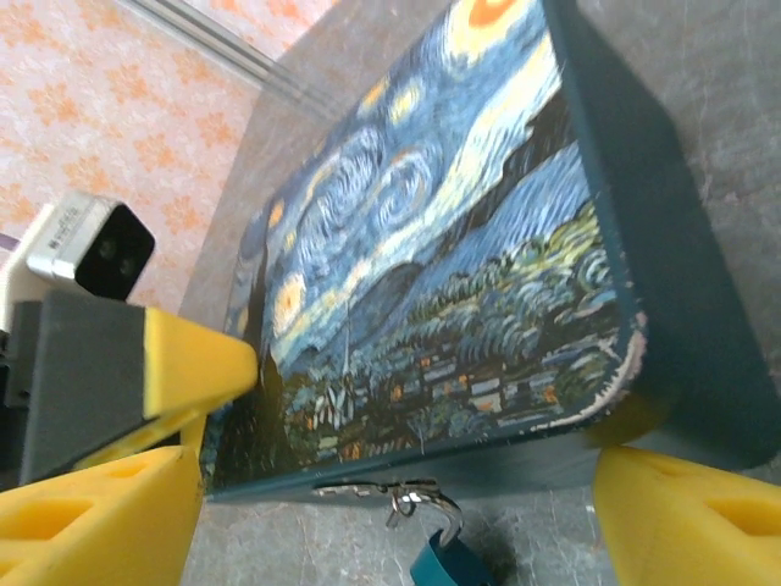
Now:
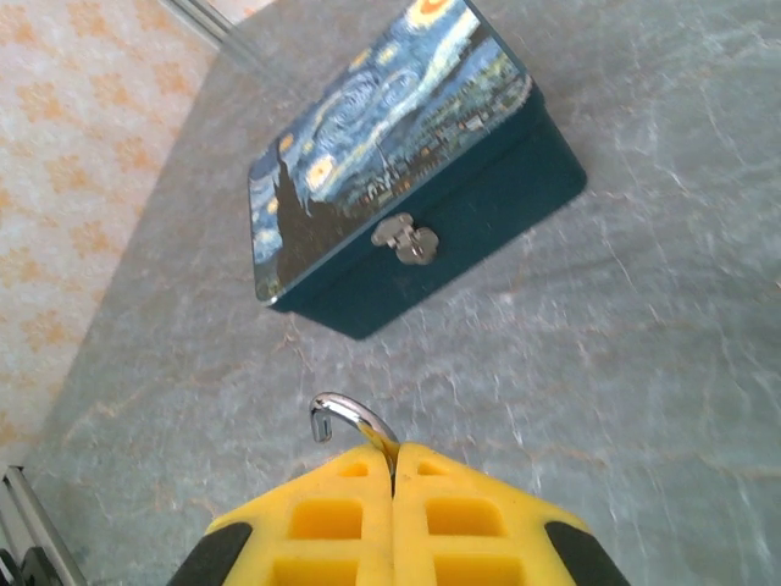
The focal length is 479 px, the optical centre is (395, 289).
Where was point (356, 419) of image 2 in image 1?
moved
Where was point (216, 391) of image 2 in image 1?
[223, 542]
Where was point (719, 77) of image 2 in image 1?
out of view
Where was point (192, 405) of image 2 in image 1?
[203, 551]
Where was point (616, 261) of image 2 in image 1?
out of view
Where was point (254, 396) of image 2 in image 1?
[256, 570]
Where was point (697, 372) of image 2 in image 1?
out of view
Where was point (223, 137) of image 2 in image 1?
[255, 196]
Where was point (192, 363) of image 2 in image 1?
hidden
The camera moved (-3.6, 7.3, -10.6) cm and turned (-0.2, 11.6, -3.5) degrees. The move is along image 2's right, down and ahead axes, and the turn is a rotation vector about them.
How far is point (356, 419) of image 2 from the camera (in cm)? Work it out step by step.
In image 1: it moved, so can't triangulate
Depth ≈ 9.8 cm
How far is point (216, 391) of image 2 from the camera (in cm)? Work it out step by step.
In image 1: (223, 542)
Lens distortion: small
With the camera's turn undone = (223, 542) rotated by (0.2, -11.6, 3.5) degrees = (86, 551)
Parallax in y = 551 − 391 = 160 px
Pixels from centre = 551 − 289 = 262 px
Depth = (focal length × move down − pixels from centre × move ahead) / parallax = (479 × 7.3 − 262 × (-10.6)) / 160 = (3496.7 − (-2777.2)) / 160 = 6273.9 / 160 = 39.2 cm
